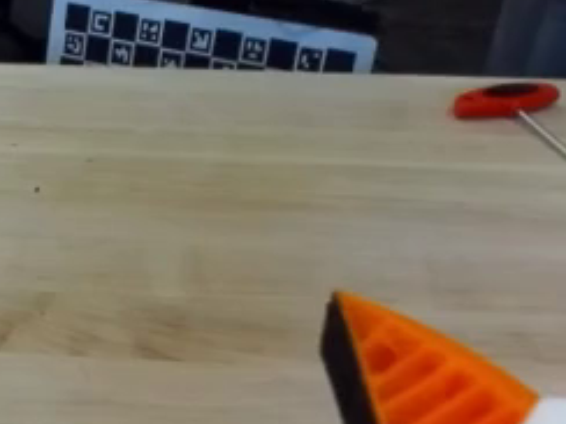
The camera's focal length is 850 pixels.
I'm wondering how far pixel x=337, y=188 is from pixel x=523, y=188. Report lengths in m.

Just about 0.112 metres.

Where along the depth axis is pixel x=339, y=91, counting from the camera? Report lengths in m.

0.642 metres from the camera.

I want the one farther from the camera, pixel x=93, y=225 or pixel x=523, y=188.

My answer is pixel x=523, y=188.

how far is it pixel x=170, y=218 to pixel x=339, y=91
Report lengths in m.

Somewhere around 0.203 metres.

